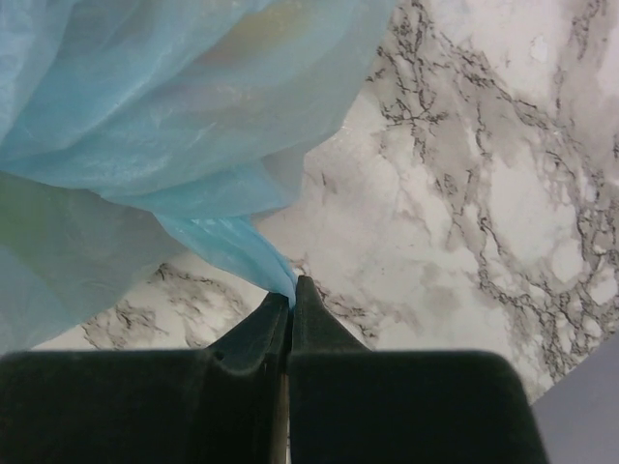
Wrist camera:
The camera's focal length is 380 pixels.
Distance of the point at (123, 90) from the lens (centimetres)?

13.5 cm.

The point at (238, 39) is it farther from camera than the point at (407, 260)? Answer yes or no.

No.

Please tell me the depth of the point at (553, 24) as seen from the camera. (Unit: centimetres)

20.2 cm.

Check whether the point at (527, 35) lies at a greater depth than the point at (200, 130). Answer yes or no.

Yes.

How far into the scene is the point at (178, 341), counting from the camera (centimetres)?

23.0 cm.

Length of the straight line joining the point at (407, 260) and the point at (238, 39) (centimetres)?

15.5 cm.

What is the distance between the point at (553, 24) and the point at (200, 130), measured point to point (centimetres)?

19.6 cm.

